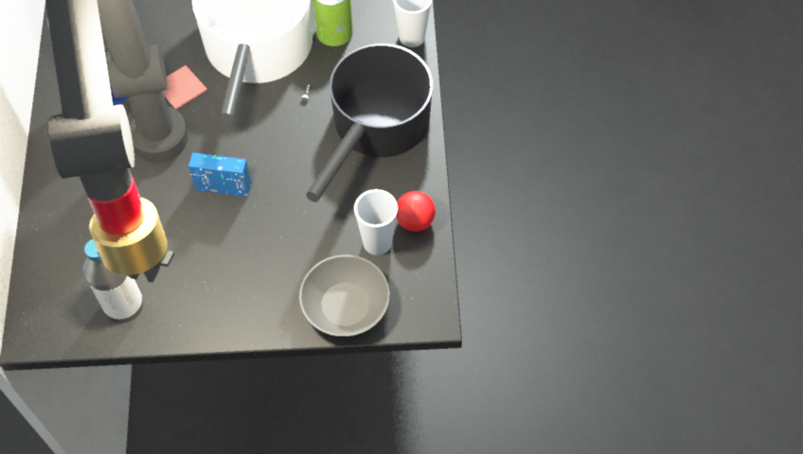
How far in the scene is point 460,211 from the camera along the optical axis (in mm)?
2896

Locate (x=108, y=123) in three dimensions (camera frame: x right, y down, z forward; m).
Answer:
(-0.328, -0.116, 1.287)

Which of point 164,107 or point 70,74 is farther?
point 164,107

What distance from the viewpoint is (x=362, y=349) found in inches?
70.42

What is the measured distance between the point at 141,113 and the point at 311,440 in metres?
1.028

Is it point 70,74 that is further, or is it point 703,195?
point 703,195

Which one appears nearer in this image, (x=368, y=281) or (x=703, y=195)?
(x=368, y=281)

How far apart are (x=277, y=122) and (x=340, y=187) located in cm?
17.2

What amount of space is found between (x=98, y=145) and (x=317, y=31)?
82.3 centimetres

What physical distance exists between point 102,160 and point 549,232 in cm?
172.5

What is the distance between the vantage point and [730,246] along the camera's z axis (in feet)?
9.332

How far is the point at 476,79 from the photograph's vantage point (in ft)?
10.154

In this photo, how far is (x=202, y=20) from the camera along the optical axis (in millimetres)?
2030

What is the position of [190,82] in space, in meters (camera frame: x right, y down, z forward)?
(-0.369, -0.253, 2.017)

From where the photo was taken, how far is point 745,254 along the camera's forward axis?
2.833 meters

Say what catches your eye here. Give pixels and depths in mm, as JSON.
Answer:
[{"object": "bowl", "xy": [344, 295], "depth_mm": 1814}, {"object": "box", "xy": [220, 174], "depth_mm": 1856}]

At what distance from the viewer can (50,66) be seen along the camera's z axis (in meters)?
2.041

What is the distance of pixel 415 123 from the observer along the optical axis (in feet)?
6.200
